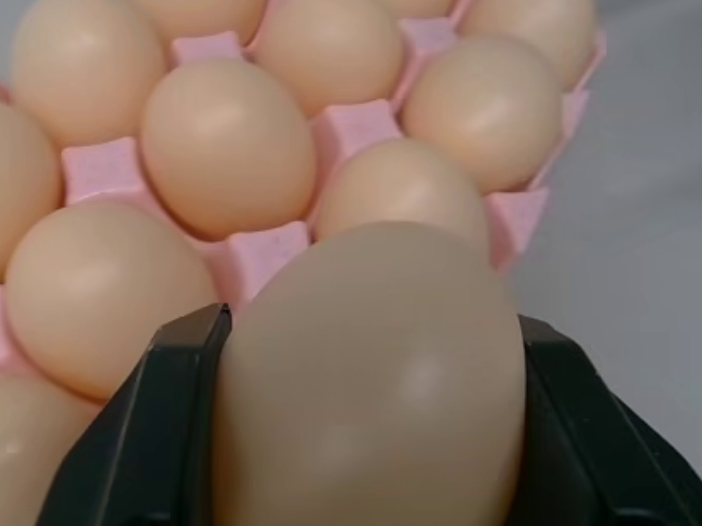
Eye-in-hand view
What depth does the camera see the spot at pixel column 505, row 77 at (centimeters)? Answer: 16.8 centimeters.
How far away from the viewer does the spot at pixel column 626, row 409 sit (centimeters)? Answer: 7.4 centimeters.
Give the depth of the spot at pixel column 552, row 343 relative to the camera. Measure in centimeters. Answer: 8.3 centimeters.
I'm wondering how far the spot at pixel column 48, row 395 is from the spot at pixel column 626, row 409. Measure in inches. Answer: 3.5 inches.
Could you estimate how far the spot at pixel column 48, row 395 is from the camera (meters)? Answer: 0.110 meters.
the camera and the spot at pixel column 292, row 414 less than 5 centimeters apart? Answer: No.
